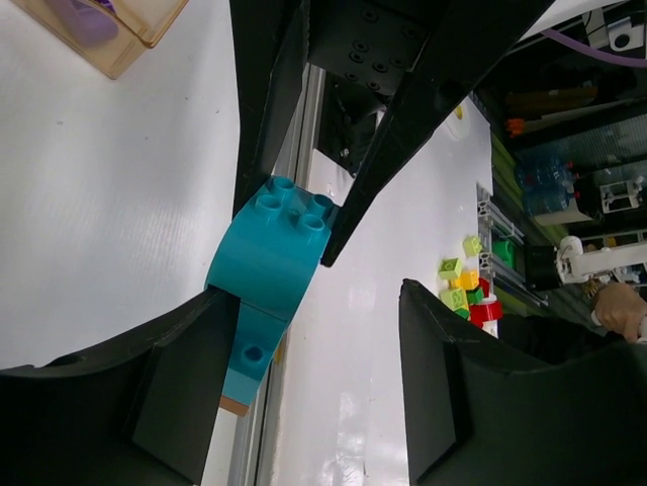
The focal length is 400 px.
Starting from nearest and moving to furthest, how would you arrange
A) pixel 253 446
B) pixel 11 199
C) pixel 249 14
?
pixel 249 14 → pixel 11 199 → pixel 253 446

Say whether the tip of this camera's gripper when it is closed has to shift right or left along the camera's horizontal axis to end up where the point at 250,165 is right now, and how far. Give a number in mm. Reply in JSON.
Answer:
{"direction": "left", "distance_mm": 20}

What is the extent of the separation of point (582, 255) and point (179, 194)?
98.1 cm

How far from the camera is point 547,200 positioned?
4156 millimetres

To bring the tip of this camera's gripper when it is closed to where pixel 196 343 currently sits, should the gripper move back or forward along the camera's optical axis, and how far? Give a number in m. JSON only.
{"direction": "back", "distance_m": 0.048}

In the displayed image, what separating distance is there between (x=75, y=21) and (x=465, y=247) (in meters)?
0.70

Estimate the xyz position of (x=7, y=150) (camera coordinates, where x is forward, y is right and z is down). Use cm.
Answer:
(25.7, -20.7, -6.3)

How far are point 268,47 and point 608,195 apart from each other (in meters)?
5.12

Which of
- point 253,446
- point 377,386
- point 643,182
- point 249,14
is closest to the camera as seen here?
point 249,14

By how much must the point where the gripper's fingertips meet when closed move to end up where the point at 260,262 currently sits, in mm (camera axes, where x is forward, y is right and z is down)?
(-18, -15, -11)

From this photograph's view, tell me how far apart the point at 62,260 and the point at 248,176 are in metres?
0.20

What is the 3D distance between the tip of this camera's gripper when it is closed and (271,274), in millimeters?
22

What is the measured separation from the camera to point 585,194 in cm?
426.0

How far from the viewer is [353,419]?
463 mm

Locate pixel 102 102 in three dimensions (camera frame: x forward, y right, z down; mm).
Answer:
(307, -172, -112)

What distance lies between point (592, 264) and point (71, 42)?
1.08 metres

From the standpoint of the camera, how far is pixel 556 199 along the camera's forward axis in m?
4.11

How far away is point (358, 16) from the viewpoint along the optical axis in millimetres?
131

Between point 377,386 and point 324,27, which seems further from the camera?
point 377,386

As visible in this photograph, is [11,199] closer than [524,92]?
Yes

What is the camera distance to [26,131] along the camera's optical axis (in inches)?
10.49

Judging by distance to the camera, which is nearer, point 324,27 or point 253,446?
point 324,27

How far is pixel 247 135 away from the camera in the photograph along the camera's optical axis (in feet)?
0.44

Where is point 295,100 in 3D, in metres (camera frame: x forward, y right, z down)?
(0.163, -0.011, -0.060)

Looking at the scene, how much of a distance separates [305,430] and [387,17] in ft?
1.26

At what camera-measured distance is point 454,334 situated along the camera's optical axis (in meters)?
0.09

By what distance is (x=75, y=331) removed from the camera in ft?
0.89
